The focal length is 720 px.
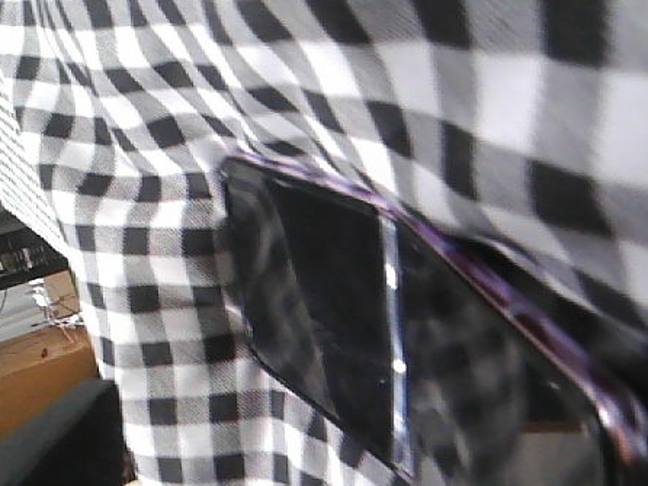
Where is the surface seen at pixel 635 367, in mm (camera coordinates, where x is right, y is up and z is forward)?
(46, -19, 105)

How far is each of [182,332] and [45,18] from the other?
10.3cm

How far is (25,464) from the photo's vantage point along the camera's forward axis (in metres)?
0.088

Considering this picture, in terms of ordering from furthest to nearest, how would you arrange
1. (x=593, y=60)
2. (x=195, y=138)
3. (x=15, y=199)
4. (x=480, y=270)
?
1. (x=15, y=199)
2. (x=195, y=138)
3. (x=480, y=270)
4. (x=593, y=60)

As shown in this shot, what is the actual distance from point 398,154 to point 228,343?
0.125 m

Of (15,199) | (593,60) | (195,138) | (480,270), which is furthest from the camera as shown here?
(15,199)

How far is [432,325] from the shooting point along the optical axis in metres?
0.144

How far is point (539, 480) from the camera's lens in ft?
0.381

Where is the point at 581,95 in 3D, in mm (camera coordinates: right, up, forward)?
(25, 15, 70)

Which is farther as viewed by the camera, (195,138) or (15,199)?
(15,199)

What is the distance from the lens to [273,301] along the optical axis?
0.207m

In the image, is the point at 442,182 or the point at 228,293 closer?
the point at 442,182

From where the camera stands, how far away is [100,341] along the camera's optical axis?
0.776 feet

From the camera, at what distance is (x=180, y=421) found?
0.229 metres

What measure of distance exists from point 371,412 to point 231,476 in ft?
0.232

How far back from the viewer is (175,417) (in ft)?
0.752

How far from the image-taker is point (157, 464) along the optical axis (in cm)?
23.4

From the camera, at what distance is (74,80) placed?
23.7cm

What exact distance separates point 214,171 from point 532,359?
0.116m

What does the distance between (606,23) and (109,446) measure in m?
0.094

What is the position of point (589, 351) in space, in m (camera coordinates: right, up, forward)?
(0.042, -0.017, 0.113)

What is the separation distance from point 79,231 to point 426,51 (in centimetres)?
16.6

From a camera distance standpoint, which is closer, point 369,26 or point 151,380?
point 369,26
